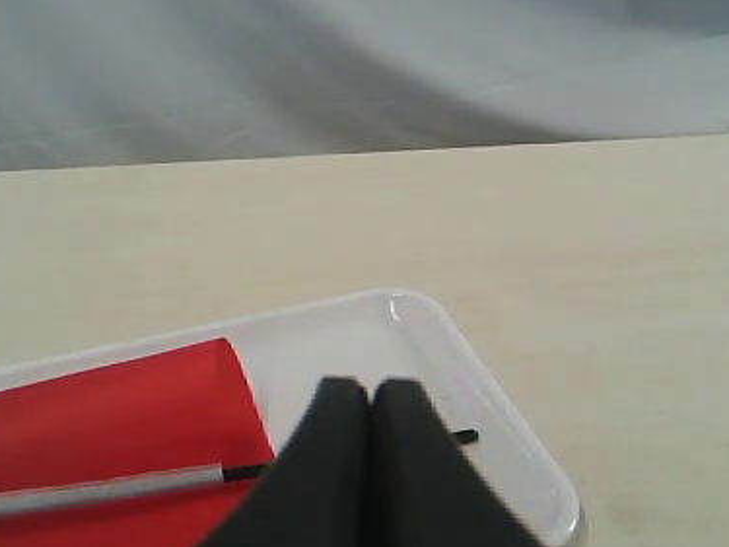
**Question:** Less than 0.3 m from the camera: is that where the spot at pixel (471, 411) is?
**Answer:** no

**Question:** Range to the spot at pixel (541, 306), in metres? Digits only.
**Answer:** 0.523

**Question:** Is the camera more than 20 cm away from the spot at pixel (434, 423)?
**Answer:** no

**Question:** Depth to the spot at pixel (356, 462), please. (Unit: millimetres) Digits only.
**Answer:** 96

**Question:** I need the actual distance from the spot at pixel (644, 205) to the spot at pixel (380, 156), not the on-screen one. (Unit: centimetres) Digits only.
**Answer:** 19.2

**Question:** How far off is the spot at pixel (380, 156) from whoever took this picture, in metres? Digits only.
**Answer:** 0.698

